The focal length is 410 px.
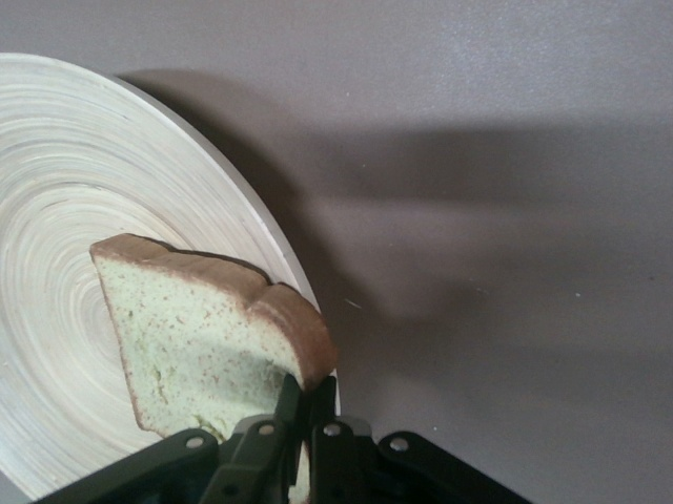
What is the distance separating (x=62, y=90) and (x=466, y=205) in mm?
179

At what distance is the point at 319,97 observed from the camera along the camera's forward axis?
0.176 m

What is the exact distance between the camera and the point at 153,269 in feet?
0.592

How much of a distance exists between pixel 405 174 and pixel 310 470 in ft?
0.391

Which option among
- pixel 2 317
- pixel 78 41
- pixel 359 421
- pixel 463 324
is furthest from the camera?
pixel 2 317

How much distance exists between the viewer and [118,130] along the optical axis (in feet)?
0.575

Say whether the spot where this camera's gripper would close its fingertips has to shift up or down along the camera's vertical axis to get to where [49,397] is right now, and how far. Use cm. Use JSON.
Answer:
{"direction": "down", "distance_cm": 4.1}

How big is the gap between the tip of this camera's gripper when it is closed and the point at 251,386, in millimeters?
27

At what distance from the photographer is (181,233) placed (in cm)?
19.6

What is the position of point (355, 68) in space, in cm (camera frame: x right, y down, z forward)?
(0.7, -7.7, 16.7)

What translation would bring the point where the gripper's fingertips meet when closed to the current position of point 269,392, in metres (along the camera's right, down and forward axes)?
(-0.017, -0.003, 0.001)

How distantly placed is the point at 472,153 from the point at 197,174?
0.112 metres

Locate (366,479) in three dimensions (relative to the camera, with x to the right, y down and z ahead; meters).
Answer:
(0.007, 0.058, 0.104)

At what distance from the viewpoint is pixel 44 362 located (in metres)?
0.274

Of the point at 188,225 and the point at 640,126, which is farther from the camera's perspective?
the point at 188,225

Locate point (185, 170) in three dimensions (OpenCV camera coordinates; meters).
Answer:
(-0.064, -0.035, 0.170)

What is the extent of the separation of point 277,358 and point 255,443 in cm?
4.5

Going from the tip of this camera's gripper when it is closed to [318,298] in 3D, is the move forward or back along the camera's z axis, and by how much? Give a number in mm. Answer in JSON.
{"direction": "forward", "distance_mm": 44}

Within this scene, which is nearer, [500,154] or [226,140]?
[500,154]

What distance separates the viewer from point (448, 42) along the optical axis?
0.154 meters

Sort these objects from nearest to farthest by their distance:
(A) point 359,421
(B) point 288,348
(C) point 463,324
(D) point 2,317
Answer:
(A) point 359,421 < (B) point 288,348 < (C) point 463,324 < (D) point 2,317

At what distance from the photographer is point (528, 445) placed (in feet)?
0.639

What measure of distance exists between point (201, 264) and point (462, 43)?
0.138 metres

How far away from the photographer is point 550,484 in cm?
19.7

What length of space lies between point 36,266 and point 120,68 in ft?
0.436

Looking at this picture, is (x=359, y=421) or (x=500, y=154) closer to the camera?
(x=359, y=421)

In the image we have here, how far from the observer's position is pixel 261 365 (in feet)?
0.532
